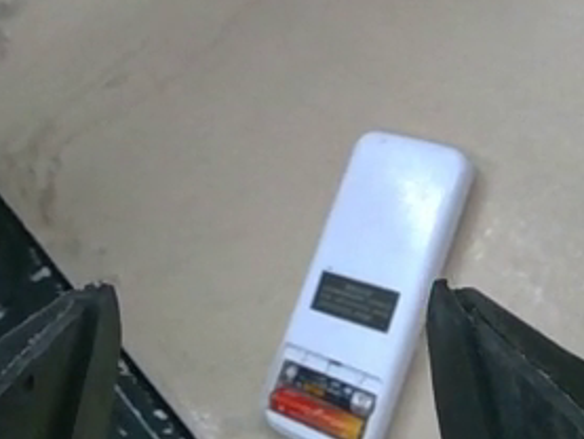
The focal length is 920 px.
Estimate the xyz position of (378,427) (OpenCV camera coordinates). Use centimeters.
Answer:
(3.4, 8.0, 36.7)

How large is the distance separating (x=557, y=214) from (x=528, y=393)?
291mm

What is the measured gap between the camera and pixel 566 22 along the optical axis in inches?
15.47

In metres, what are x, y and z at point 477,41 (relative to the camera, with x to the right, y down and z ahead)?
(0.084, -0.081, 0.410)

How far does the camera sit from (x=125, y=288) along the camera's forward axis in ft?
1.512

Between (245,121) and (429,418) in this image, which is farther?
(245,121)

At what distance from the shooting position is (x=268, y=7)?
1.548ft

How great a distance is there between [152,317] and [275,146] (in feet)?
0.332

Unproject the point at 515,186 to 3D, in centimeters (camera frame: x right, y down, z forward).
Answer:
(9.3, -1.4, 38.2)

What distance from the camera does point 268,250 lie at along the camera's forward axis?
0.429 m

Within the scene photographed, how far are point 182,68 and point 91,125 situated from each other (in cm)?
6.2

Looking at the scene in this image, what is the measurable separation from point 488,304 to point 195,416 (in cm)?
31.4

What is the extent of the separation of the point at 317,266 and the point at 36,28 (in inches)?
10.57

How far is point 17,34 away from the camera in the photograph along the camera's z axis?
0.560 m

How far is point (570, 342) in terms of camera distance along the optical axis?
0.356 m

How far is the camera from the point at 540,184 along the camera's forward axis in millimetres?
378

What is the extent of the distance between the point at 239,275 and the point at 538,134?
150mm

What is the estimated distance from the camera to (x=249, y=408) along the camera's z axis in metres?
0.410

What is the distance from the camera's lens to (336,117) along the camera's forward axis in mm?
433
